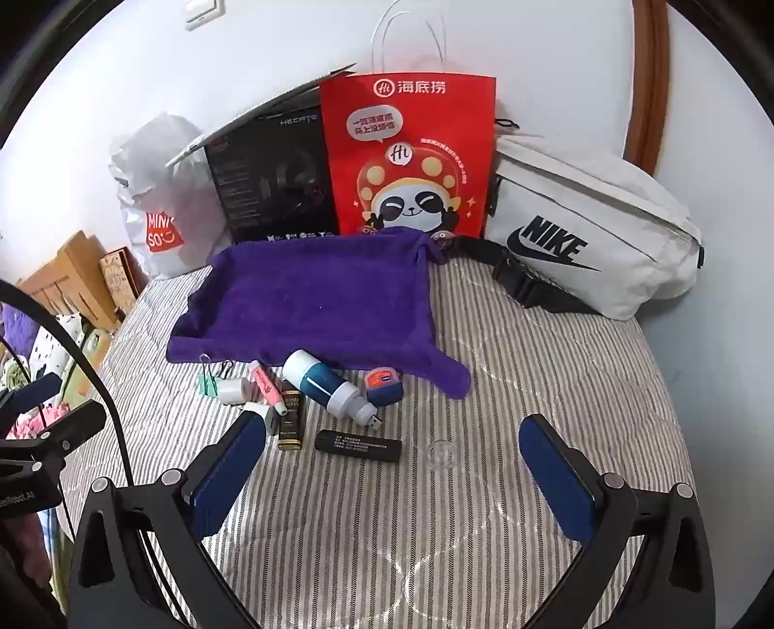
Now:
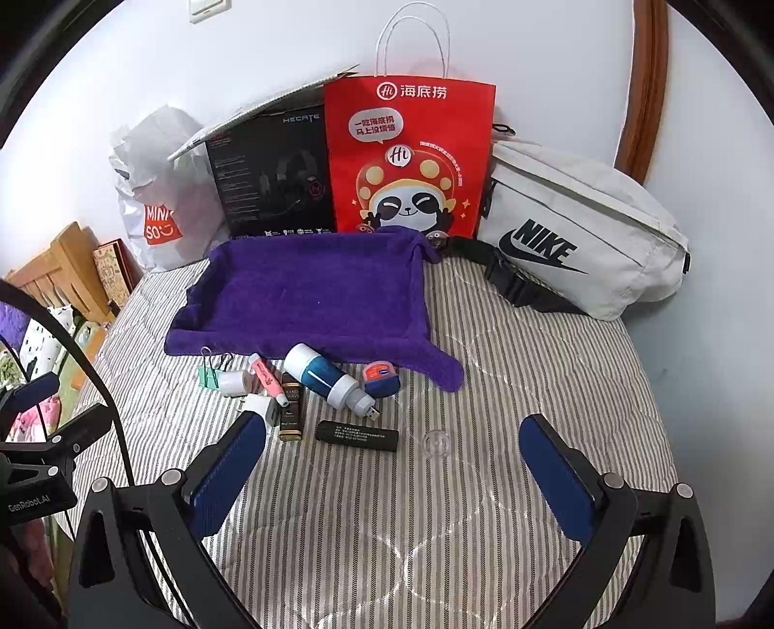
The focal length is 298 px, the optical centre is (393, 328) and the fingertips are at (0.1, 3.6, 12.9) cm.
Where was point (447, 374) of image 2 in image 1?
[453, 380]
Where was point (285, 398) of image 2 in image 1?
[284, 407]
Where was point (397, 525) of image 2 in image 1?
[399, 540]
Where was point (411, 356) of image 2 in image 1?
[415, 362]
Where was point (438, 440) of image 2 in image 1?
[443, 451]
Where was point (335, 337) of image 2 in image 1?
[336, 343]
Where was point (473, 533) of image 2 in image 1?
[479, 549]
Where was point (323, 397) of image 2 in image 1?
[323, 406]
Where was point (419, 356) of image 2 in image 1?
[423, 361]
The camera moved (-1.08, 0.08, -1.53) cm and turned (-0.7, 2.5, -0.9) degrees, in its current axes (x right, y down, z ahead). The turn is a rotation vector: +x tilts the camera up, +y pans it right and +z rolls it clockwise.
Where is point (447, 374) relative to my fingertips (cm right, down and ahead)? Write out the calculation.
Match in image 1: (453, 380)
Lens distortion: small
Without the rotation = (453, 380) rotated by (0.7, -2.5, 0.9) degrees = (439, 377)
Shift in x = 439 − 447 = -8 px, too small to triangulate
Depth by eye ≈ 30.4 cm
Right of the camera = (x − centre x) × depth / focal length = (447 − 393) × 30.4 / 298 = 5.5 cm
Down from the camera = (y − centre y) × depth / focal length = (374 − 328) × 30.4 / 298 = 4.7 cm
Offset = (right, down, depth) − fingertips = (5.5, 4.7, 30.4) − (0.1, 3.6, 12.9) = (5.4, 1.1, 17.5) cm
Would closing now pinch that exact spot? no
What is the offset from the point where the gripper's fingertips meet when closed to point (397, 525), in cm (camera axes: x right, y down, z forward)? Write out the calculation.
Match in image 1: (399, 540)
Lens distortion: too large to triangulate
Depth by eye ≈ 22.0 cm
Right of the camera ≈ 0.4 cm
Down from the camera ≈ 17.3 cm
Offset = (right, down, depth) − fingertips = (0.4, 17.3, 22.0) − (0.1, 3.6, 12.9) = (0.3, 13.7, 9.1) cm
Would closing now pinch that exact spot? no
